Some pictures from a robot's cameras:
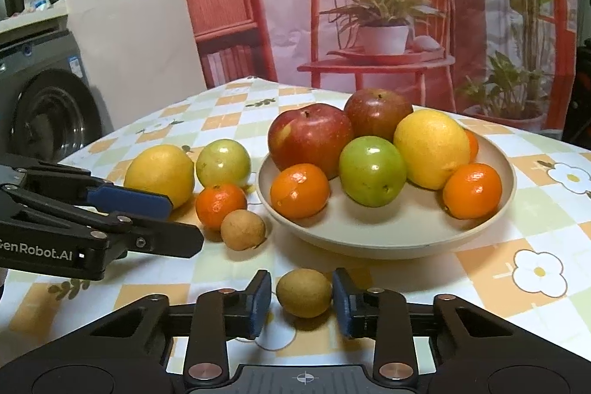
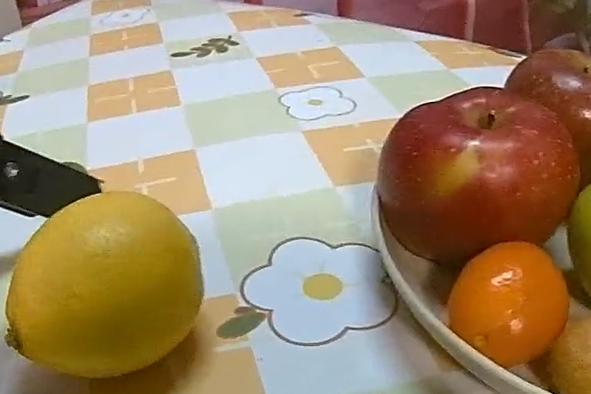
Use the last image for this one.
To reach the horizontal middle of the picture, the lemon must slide right.
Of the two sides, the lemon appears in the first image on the right.
